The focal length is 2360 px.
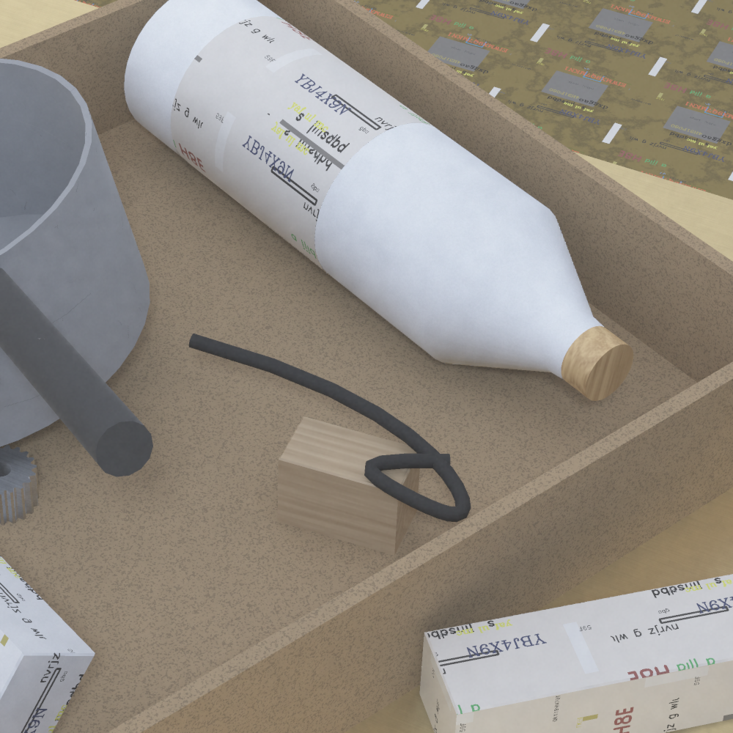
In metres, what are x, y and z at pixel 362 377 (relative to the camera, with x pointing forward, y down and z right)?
(1.119, 0.005, -0.002)

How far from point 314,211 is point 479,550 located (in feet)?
0.763

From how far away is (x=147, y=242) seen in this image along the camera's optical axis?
1189 mm

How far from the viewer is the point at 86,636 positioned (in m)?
0.992

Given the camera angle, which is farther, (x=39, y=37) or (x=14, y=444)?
(x=39, y=37)

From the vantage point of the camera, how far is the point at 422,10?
3037 mm

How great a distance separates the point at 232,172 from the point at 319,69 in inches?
2.61

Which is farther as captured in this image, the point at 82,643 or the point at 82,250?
the point at 82,250

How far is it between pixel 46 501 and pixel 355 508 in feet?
0.462

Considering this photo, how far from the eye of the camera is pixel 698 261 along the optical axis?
1086 millimetres

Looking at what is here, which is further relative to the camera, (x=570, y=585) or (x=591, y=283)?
(x=591, y=283)

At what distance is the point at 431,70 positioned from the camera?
1188mm

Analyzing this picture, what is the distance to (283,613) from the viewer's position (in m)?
1.005

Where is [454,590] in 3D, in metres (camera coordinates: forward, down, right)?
(0.959, 0.091, 0.036)

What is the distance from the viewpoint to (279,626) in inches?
39.37

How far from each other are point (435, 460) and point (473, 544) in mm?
73

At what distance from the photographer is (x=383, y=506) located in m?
1.015
